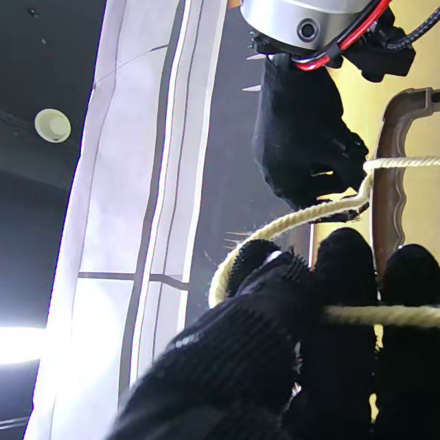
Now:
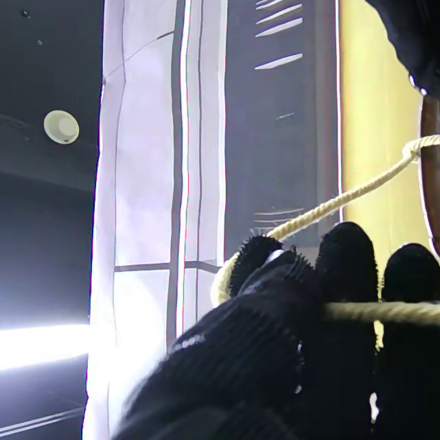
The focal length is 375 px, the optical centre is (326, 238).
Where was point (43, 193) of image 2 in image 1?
[24, 189]
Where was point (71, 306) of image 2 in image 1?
[33, 309]
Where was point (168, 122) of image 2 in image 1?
[151, 132]
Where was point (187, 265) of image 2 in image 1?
[151, 277]
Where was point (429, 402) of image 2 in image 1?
on the gripper
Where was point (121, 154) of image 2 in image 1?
[101, 159]
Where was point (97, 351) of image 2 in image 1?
[50, 357]
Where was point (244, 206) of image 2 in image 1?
[215, 224]
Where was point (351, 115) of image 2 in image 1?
hidden
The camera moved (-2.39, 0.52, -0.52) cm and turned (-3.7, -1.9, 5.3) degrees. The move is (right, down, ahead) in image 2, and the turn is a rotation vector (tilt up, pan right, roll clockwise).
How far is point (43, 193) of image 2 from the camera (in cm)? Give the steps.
Same point in image 1: (24, 189)
Lens distortion: small
Without the rotation = (24, 189) rotated by (3.7, 1.9, -5.3) degrees = (37, 193)
Shift in x = 37 − 43 = -6 px, too small to triangulate
Depth ≈ 165.7 cm
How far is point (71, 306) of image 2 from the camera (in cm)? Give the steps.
Same point in image 1: (33, 309)
Lens distortion: small
Without the rotation = (33, 309) rotated by (3.7, 1.9, -5.3) degrees = (62, 308)
Shift in x = 62 − 71 = -9 px, too small to triangulate
Depth ≈ 175.1 cm
